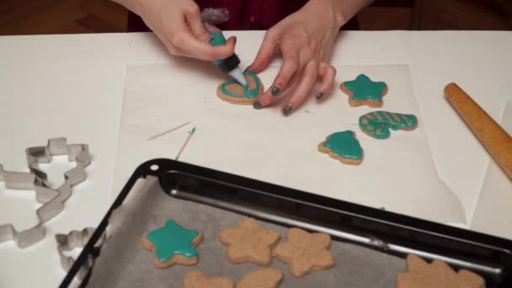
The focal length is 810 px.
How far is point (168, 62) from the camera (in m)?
1.15
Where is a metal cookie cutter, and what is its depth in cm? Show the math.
Position in the image: (75, 243)
Edge pixels: (66, 271), (84, 228)
Apparent size = √((84 - 66)² + (271 - 228)²) = 47 px
True size ≈ 5.0 cm
Depth = focal length × true size / apparent size = 810 × 5.0 / 47 = 86.2 cm
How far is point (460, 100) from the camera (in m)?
1.06
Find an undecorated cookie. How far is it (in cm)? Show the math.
Position in the image: (249, 242)
Edge pixels: (219, 237), (273, 246)
Apparent size = √((273 - 219)² + (246 - 237)²) = 55 px
True size ≈ 5.8 cm
Depth = focal length × true size / apparent size = 810 × 5.8 / 55 = 85.4 cm
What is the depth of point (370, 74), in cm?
113.1
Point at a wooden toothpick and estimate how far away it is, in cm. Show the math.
Position in the image: (169, 130)
Edge pixels: (147, 140), (190, 121)
Apparent size = √((190 - 147)² + (140 - 121)²) = 47 px
True size ≈ 6.0 cm
Depth = focal length × true size / apparent size = 810 × 6.0 / 47 = 103.4 cm
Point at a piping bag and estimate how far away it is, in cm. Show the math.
Position in the image: (227, 61)
Edge pixels: (207, 29), (244, 87)
Apparent size = √((244 - 207)² + (87 - 29)²) = 69 px
True size ≈ 9.1 cm
Depth = focal length × true size / apparent size = 810 × 9.1 / 69 = 106.8 cm
